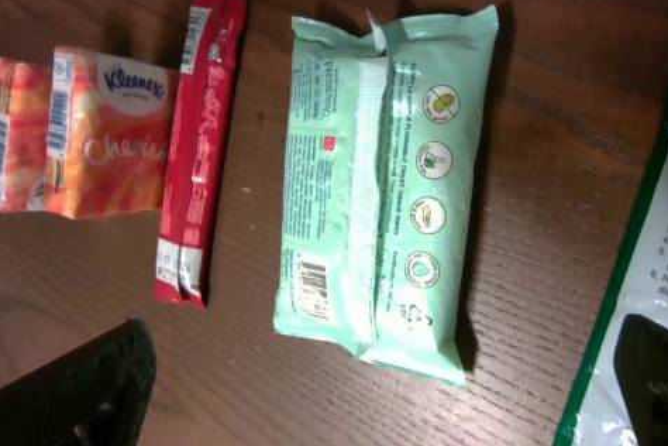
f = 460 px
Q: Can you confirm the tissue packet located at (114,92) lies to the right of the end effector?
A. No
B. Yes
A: A
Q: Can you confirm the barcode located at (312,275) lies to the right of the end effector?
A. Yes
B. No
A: B
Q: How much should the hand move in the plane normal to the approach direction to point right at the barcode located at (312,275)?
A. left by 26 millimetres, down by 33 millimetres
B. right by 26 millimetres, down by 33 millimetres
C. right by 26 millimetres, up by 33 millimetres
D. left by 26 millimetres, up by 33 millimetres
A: A
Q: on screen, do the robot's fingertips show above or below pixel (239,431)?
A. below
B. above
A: B
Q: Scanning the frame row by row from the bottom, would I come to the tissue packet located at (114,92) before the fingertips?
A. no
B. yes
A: A
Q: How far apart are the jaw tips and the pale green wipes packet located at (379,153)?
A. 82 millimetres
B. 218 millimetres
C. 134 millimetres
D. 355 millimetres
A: A
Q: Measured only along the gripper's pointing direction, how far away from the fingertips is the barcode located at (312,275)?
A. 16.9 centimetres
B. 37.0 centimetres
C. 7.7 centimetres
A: C
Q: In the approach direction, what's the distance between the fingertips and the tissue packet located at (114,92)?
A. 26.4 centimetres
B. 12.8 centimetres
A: B
